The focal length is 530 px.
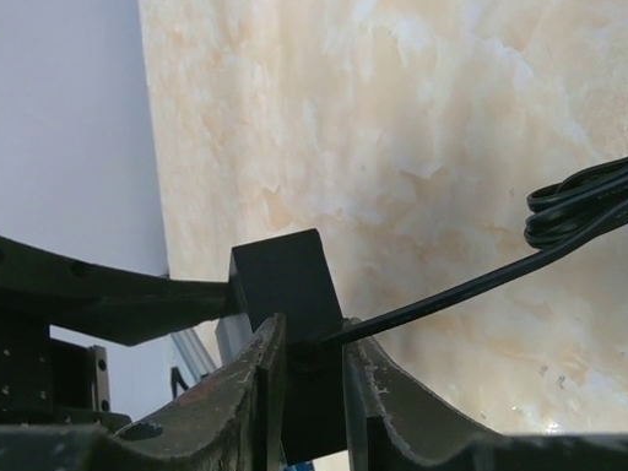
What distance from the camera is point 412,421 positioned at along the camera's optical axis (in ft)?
0.251

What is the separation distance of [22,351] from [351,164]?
157mm

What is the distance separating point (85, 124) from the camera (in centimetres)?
63.4

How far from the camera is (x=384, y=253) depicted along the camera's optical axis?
0.238m

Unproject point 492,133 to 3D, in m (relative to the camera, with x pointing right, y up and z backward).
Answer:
(0.058, 0.033, -0.170)

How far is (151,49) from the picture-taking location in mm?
538

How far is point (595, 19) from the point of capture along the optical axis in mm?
133

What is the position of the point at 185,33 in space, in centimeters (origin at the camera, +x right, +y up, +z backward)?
(-10.2, 16.1, -43.3)

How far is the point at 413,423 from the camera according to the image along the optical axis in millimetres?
76

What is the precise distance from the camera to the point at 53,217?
0.660 metres

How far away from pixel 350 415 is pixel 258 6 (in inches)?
9.74

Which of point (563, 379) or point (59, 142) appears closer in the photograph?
point (563, 379)

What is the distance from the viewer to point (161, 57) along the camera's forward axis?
0.513 metres

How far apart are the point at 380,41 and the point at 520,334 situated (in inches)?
4.87

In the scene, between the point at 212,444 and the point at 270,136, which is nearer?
the point at 212,444

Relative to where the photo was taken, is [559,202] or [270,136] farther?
[270,136]

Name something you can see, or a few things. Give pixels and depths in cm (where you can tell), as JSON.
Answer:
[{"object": "black plug", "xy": [313, 377], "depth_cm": 15.3}, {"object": "thin black cable", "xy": [494, 272]}]

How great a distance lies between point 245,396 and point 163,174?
54.6cm
